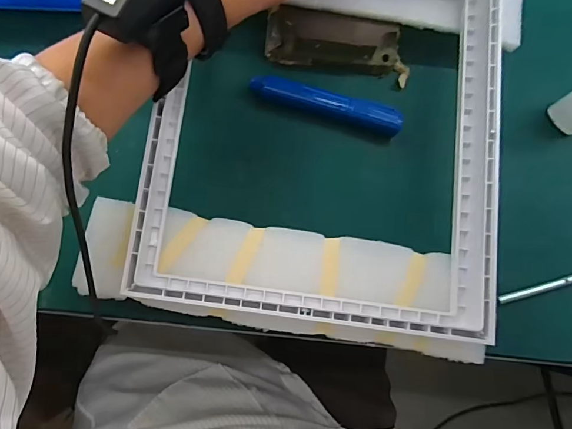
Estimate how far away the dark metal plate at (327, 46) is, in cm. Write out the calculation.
Opposite edges: (265, 41), (408, 68)
Actual size across the line of sight ≈ 13.9 cm
Size in pixels = √((408 - 265)² + (68 - 41)²) = 146 px
Focal length ≈ 410 px
Distance from the camera = focal length × actual size / size in pixels = 410 × 13.9 / 146 = 39.0 cm
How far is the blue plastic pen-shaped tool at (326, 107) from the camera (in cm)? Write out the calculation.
Opposite edges: (250, 81), (402, 127)
Actual size across the line of sight ≈ 15.0 cm
Size in pixels = √((402 - 250)² + (127 - 81)²) = 159 px
Distance from the camera = focal length × actual size / size in pixels = 410 × 15.0 / 159 = 38.7 cm
